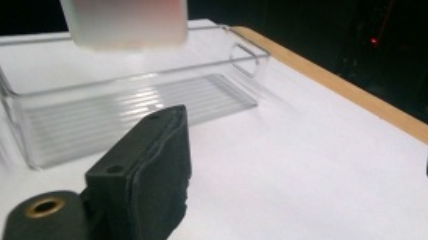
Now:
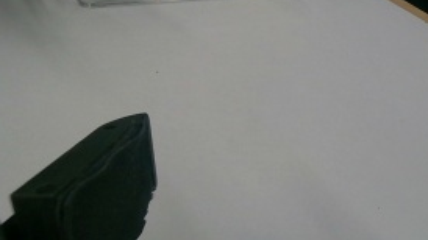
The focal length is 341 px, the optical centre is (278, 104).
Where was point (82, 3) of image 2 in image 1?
[31, 167]
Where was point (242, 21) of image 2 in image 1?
[199, 155]
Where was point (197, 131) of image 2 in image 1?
out of view
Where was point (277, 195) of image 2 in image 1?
out of view
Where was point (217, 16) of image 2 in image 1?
hidden
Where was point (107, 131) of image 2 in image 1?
on the gripper
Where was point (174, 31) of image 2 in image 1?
hidden
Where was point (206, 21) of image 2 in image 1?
hidden
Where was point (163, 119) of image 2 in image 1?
out of view
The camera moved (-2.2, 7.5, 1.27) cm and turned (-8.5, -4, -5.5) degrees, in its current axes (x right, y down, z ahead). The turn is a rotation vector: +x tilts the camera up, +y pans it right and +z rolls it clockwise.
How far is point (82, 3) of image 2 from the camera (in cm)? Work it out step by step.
Same point in image 1: (31, 167)
Lens distortion: small
With the camera's turn undone = (31, 167) rotated by (8.5, 4, 5.5) degrees = (66, 93)
Disparity in y = 93 − 3 = 90 px
Pixels from centre = 93 − 104 = -11 px
Depth = (focal length × move down − pixels from centre × move ahead) / disparity = (341 × 7.5 − (-11) × 1.27) / 90 = (2557.5 − (-13.97)) / 90 = 2571.47 / 90 = 28.6 cm
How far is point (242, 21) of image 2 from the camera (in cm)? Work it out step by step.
Same point in image 1: (199, 155)
Lens distortion: small
With the camera's turn undone = (199, 155) rotated by (8.5, 4, 5.5) degrees = (222, 97)
Disparity in y = 97 − 21 = 76 px
Pixels from centre = 97 − 104 = -7 px
Depth = (focal length × move down − pixels from centre × move ahead) / disparity = (341 × 7.5 − (-7) × 1.27) / 76 = (2557.5 − (-8.89)) / 76 = 2566.39 / 76 = 33.8 cm
